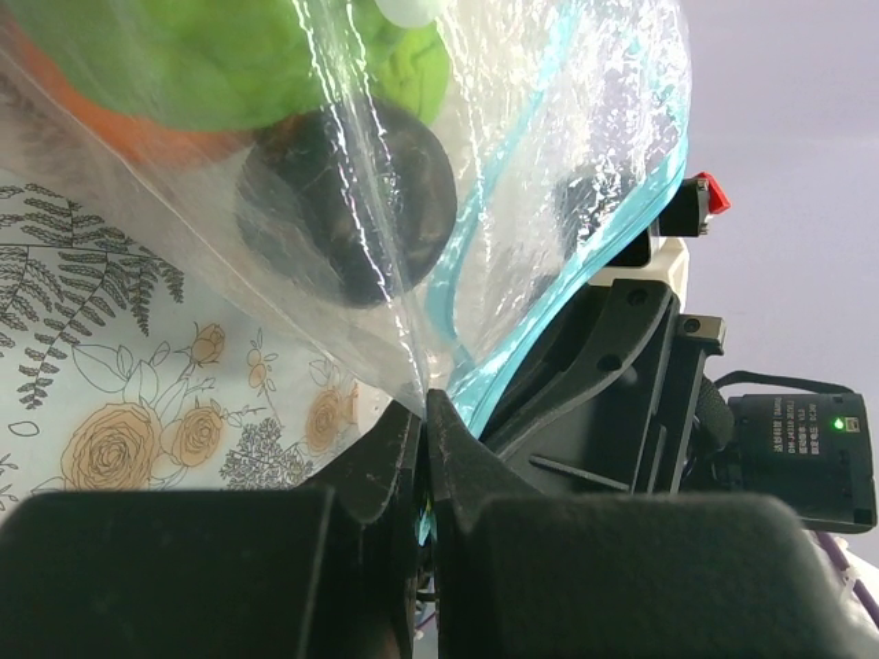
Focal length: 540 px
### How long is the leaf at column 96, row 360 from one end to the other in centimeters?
1.8

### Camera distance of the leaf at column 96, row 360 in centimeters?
18.0

